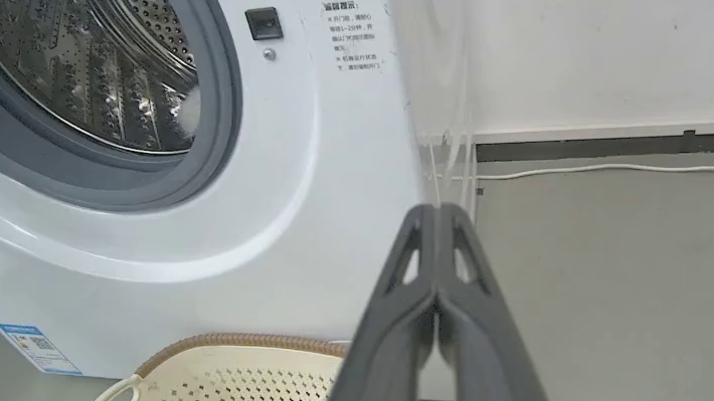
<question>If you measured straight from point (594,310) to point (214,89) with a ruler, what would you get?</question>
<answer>Approx. 566 mm</answer>
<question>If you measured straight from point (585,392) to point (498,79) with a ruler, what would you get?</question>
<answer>Approx. 534 mm</answer>
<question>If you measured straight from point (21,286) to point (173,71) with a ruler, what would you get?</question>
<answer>Approx. 314 mm</answer>
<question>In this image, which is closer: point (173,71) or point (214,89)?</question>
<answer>Point (214,89)</answer>
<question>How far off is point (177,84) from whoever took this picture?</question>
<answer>Approx. 664 mm</answer>
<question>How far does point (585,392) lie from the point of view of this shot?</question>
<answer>Approx. 571 mm</answer>
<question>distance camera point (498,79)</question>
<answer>Approx. 854 mm</answer>
